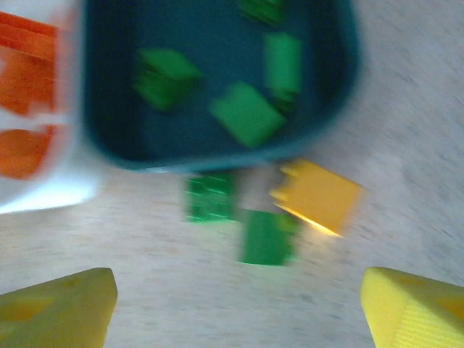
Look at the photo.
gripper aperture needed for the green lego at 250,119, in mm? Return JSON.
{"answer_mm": 42}
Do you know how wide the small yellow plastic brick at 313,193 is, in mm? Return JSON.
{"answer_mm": 40}
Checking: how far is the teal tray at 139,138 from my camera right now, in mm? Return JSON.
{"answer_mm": 217}
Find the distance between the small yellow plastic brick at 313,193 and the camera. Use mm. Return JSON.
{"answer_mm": 165}
